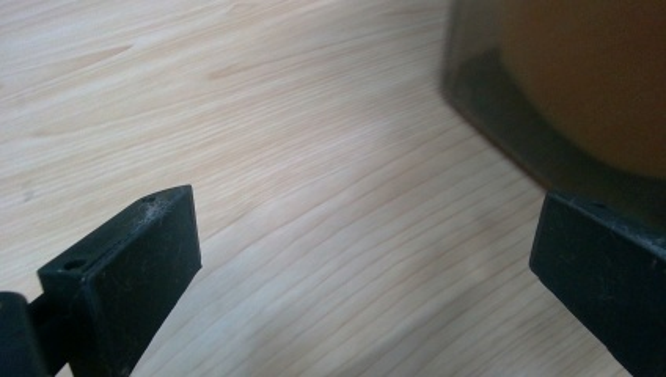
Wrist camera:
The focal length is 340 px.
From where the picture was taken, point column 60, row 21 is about 8.9 inches away.
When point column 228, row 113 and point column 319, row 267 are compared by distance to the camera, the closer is point column 319, row 267.
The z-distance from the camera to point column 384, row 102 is 7.0 inches.
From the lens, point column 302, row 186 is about 6.0 inches away.
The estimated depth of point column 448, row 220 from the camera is 5.5 inches.
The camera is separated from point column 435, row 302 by 4.9 inches.
